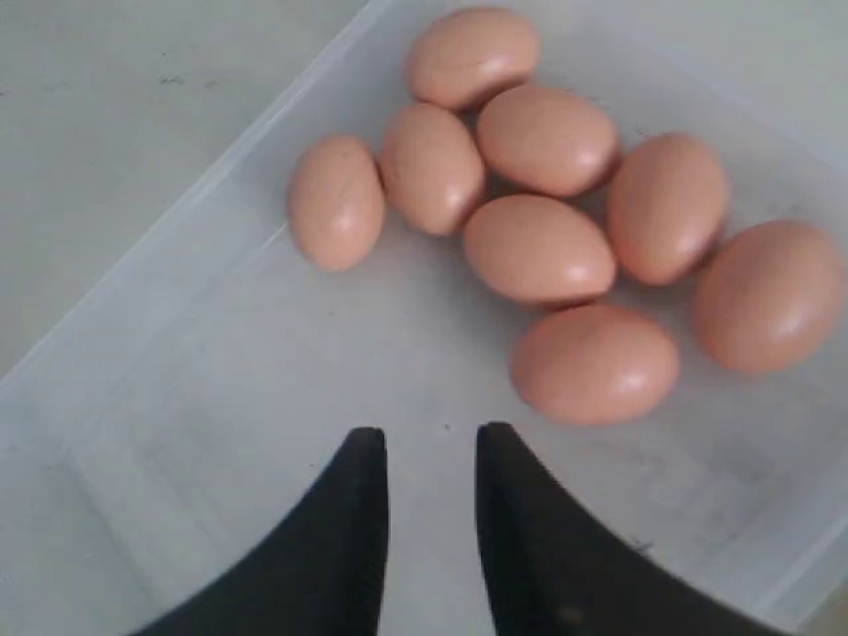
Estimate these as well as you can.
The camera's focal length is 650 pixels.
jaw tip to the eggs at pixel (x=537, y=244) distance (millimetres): 131
